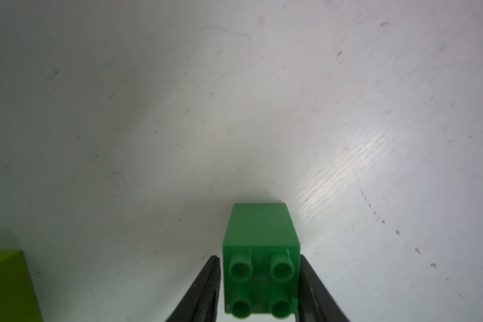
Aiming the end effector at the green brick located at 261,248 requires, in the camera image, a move up.
